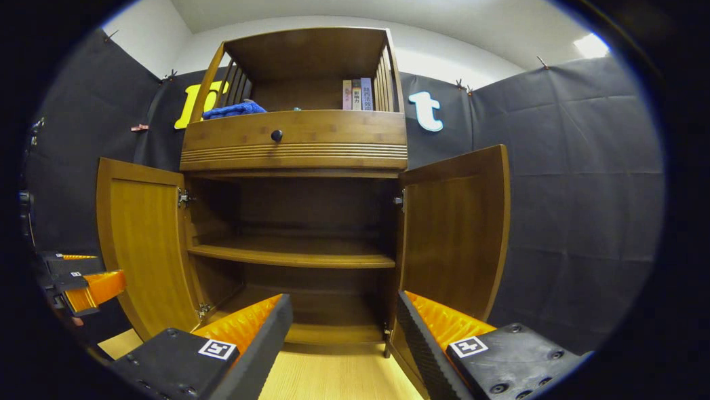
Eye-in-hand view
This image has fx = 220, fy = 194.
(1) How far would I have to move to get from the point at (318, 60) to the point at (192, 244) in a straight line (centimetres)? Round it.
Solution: Roughly 85cm.
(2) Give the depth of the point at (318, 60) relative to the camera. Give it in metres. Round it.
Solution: That's 0.68m.
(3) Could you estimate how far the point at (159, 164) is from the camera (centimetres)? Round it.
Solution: It's about 71cm away.
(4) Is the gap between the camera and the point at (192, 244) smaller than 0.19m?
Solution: no
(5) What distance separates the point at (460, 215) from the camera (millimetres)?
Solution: That's 272mm.
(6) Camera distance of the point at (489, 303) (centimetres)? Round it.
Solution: Estimated at 19cm.
